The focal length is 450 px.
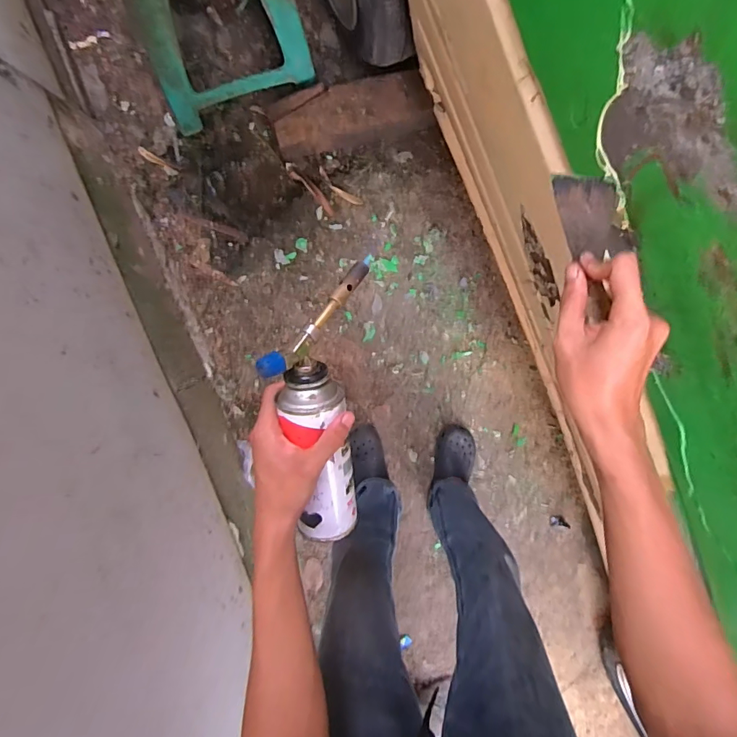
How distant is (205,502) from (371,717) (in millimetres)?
485

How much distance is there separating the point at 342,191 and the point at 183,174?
0.375 metres

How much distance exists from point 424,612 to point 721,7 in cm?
130.3

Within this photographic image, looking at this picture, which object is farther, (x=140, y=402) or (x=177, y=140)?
(x=177, y=140)

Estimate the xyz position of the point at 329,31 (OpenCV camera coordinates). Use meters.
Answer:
(-0.090, -0.785, 1.052)

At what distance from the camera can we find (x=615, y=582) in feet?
1.182

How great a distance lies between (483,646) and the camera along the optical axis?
619mm

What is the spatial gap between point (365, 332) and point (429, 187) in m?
0.382

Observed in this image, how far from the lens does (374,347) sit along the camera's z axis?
3.737 ft

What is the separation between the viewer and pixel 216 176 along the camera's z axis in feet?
3.486

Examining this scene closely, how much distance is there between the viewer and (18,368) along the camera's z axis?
0.550 m

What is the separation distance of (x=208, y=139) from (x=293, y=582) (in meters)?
1.013

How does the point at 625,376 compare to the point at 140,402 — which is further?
the point at 140,402

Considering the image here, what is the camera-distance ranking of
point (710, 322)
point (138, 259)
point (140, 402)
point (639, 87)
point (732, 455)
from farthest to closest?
point (138, 259) > point (140, 402) > point (732, 455) > point (710, 322) > point (639, 87)

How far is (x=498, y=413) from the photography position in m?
1.184

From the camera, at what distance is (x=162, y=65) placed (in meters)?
0.797

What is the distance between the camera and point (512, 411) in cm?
118.4

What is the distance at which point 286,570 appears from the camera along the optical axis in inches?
15.88

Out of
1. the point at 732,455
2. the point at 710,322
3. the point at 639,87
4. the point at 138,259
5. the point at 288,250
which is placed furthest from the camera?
the point at 288,250

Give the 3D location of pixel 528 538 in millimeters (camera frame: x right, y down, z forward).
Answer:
(430, 458, 1215)

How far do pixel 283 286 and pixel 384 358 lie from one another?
30.8 cm

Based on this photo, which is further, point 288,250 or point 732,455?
point 288,250

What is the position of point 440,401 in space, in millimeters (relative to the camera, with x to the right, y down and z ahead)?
(186, 85, 1165)
